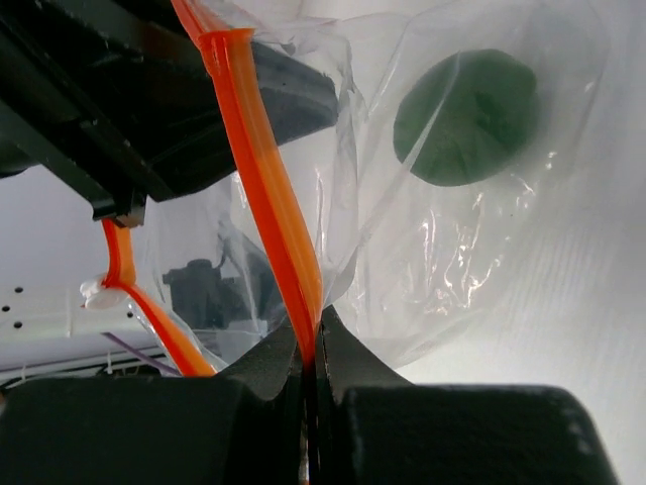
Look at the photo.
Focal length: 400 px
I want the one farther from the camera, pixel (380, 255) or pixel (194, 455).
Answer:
pixel (380, 255)
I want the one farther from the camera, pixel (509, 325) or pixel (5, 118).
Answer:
pixel (509, 325)
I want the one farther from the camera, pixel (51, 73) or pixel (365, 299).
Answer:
pixel (365, 299)
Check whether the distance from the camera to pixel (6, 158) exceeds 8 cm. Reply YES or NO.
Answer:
YES
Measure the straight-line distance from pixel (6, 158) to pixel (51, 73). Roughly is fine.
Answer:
about 5 cm
